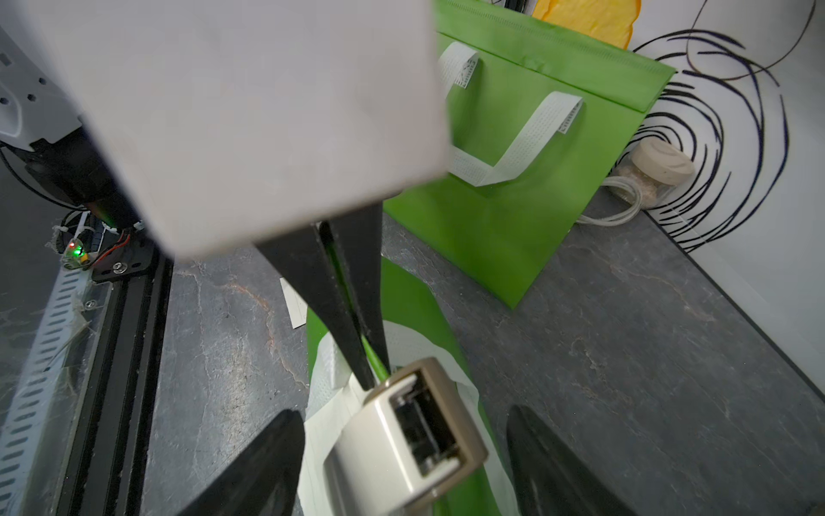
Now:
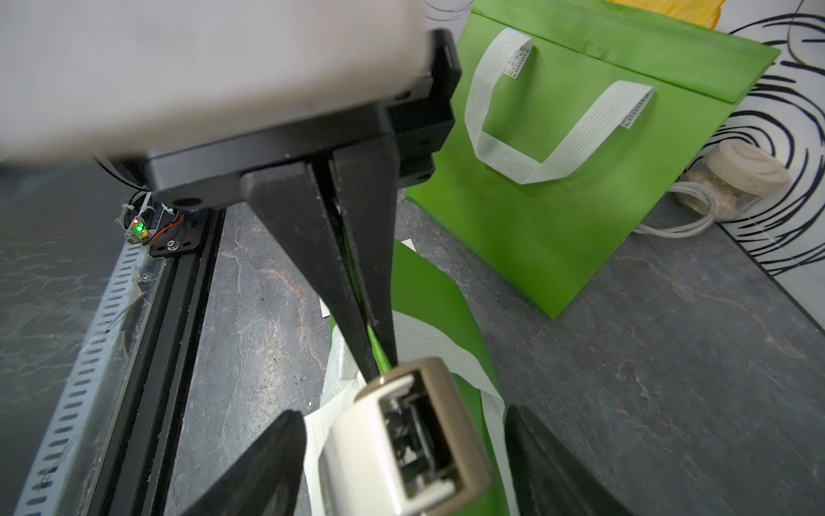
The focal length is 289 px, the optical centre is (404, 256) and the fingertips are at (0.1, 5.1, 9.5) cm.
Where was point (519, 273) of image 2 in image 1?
[481, 268]
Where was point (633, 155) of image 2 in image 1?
[570, 156]
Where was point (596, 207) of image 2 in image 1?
[543, 203]
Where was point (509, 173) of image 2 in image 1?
[465, 177]
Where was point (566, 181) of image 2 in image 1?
[516, 182]
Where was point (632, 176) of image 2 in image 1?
[571, 175]
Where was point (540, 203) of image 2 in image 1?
[495, 203]
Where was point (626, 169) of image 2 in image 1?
[566, 168]
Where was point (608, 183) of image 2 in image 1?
[552, 181]
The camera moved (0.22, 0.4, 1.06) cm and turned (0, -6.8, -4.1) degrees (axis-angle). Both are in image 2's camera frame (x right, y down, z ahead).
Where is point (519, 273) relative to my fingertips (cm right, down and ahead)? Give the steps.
In image 1: (481, 268)
Lens distortion: small
Corrected for the turn = (481, 268) rotated by (0, 6.8, 4.1) degrees = (518, 275)
Disparity in y = 275 − 273 = 2 px, too small to triangulate
Depth ≈ 31.9 cm
Right of the camera ≈ 12.8 cm
Down from the camera ≈ 1.7 cm
Offset = (right, down, depth) − fingertips = (12.8, 1.7, 31.9) − (0.1, 5.1, 9.5) = (12.7, -3.4, 22.4) cm
Would the fingertips close on that exact spot? no
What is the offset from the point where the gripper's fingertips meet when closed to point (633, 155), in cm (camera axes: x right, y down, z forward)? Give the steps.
In image 1: (570, 156)
Lens distortion: small
Corrected for the turn = (570, 156) rotated by (0, 6.8, 4.1) degrees = (627, 162)
Disparity in y = 162 − 155 = 7 px, too small to triangulate
Depth ≈ 23.5 cm
Right of the camera ≈ 18.7 cm
Down from the camera ≈ -7.7 cm
Offset = (right, down, depth) − fingertips = (18.7, -7.7, 23.5) − (0.1, 5.1, 9.5) = (18.6, -12.8, 14.0) cm
Would the fingertips close on that exact spot? no
